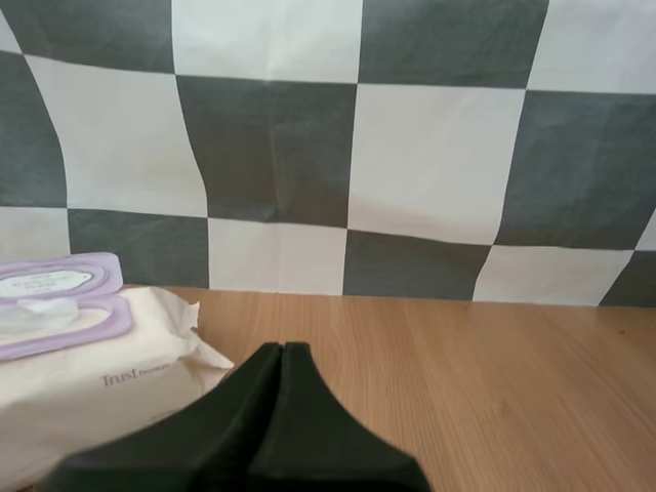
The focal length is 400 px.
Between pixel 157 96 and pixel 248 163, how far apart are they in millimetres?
101

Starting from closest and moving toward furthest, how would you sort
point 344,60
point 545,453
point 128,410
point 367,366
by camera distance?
1. point 128,410
2. point 545,453
3. point 344,60
4. point 367,366

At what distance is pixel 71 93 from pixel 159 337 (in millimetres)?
272

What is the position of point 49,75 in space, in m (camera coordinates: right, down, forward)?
(-0.265, -0.165, 0.371)

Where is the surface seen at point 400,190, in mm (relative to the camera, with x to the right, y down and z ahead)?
(71, -61, 404)

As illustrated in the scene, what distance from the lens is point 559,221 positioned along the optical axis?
42.4cm

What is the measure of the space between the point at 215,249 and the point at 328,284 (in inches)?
5.38

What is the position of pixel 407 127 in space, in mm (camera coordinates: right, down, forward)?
(72, -115, 371)

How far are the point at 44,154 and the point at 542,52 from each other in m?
0.500

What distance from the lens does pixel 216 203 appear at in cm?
43.4

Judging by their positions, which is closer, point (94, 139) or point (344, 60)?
point (344, 60)

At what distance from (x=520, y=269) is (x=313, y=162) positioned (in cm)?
26.8

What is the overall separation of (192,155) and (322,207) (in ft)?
0.466

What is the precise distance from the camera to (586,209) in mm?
417

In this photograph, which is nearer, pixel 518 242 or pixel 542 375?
pixel 542 375

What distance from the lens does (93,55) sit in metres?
0.351

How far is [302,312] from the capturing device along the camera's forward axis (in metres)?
0.437

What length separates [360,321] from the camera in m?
0.430

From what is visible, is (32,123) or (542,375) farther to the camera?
(32,123)

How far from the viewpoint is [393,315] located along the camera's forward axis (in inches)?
17.53

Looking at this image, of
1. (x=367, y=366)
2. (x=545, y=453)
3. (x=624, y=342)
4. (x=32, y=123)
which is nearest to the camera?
(x=545, y=453)

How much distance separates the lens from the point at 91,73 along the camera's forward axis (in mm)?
361

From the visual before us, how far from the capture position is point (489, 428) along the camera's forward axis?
12.13 inches
